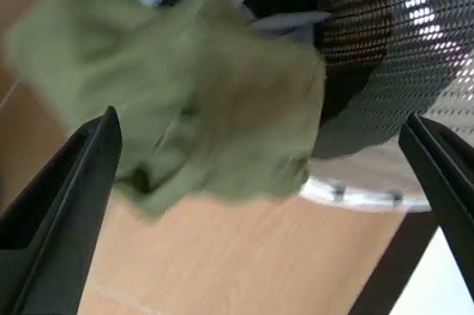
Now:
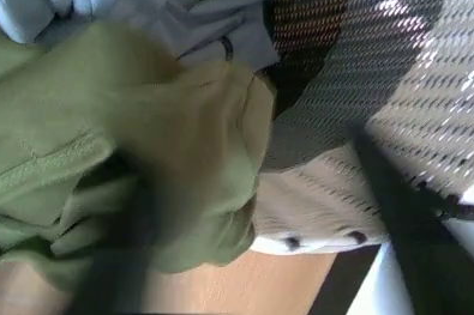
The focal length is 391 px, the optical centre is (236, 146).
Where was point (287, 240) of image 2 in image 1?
[333, 189]
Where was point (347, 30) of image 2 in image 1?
[392, 51]
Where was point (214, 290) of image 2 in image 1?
[249, 290]
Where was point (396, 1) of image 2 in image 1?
[440, 26]
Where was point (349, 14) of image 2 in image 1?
[395, 38]
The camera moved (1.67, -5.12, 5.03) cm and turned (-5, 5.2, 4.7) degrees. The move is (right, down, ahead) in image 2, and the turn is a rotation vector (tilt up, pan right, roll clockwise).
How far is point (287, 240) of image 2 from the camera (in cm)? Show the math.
Same point in image 1: (333, 189)
Lens distortion: small
Corrected for the turn = (333, 189) rotated by (5, -5.2, -4.7) degrees = (297, 148)
Parallax in y = 148 − 240 = -92 px
Pixels from centre = 148 − 146 = 2 px
Depth = (focal length × move down − pixels from centre × move ahead) / parallax = (391 × (-5.12) − 2 × 5.03) / (-92) = (-2001.92 − 10.06) / (-92) = -2011.98 / (-92) = 21.9 cm
